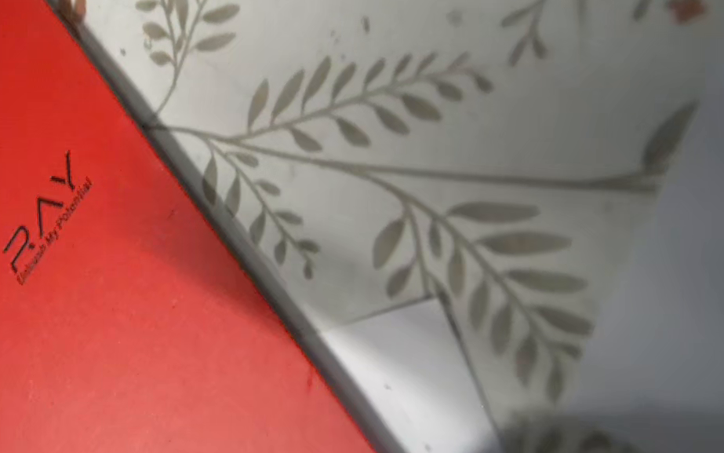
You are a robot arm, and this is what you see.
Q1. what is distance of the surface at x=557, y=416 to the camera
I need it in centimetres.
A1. 10.0 cm

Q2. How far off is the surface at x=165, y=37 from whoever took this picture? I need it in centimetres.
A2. 11.9 cm

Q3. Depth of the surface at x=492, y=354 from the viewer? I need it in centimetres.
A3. 10.2 cm

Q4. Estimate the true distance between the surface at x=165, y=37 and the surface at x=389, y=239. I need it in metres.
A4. 0.069 m

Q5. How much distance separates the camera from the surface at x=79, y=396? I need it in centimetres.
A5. 13.8 cm

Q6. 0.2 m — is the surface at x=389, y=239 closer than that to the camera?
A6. yep

